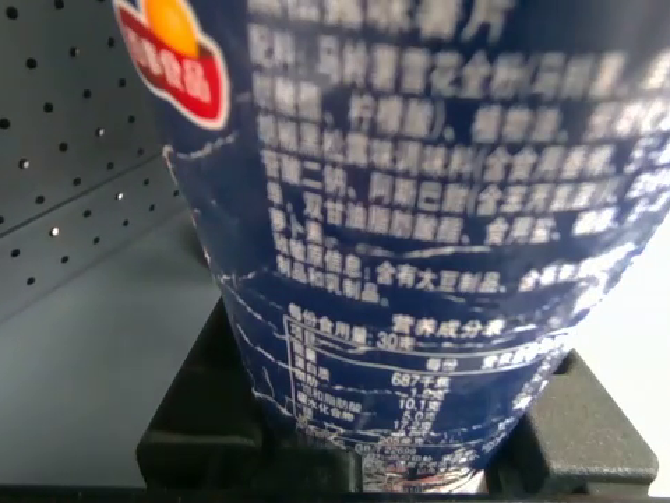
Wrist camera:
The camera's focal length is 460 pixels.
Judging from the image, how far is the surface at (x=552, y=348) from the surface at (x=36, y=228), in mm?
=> 265 mm
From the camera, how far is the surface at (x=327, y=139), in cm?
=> 4 cm
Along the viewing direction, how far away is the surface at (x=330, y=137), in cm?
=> 4 cm
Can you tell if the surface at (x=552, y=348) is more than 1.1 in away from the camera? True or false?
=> true
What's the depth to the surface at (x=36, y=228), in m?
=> 0.24 m
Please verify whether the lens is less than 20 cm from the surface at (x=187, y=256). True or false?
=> false
